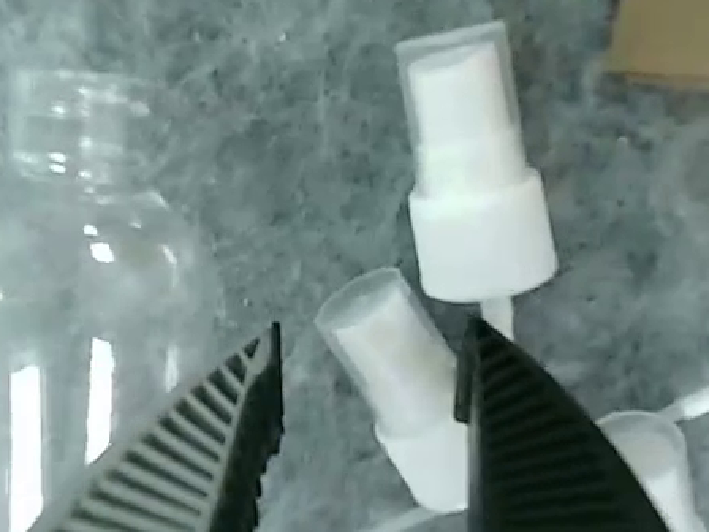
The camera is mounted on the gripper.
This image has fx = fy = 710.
distance from camera to the spot at (504, 26) (cm): 12.2
measured depth of the spot at (584, 328) (cm): 13.7
the spot at (572, 458) distance from lens (cm): 9.7
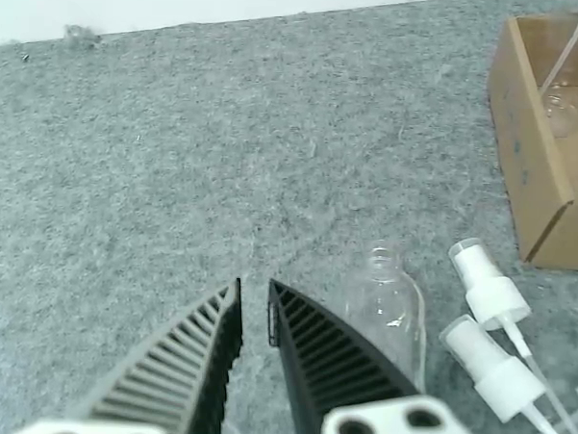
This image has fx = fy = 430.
distance from camera to the spot at (215, 141) (cm): 36.5
measured depth of the spot at (101, 426) (cm): 7.3
the spot at (314, 124) distance from lens (cm): 36.4
